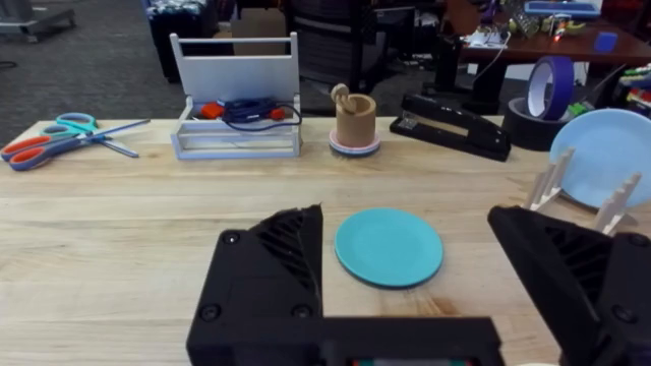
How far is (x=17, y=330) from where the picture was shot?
326 mm

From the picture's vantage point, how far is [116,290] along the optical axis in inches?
14.16

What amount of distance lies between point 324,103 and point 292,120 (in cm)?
206.0

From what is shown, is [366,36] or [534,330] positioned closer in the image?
[534,330]

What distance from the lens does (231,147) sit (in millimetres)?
559

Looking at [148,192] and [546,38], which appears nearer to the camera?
[148,192]

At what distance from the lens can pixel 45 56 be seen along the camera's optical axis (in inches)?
147.81

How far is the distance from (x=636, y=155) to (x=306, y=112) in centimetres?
216.5

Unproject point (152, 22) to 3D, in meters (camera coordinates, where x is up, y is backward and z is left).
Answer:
(1.263, -2.851, 1.313)

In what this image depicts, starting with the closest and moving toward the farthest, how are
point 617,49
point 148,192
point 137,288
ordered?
1. point 137,288
2. point 148,192
3. point 617,49

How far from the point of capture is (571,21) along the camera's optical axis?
142.1 centimetres

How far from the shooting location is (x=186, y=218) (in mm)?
445

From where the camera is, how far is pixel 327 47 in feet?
6.091

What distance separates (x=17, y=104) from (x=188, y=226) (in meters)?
3.336

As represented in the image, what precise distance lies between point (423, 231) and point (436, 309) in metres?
0.098

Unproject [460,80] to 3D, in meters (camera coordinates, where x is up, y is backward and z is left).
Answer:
(0.848, -2.963, -1.101)

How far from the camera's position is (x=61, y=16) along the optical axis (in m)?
4.390
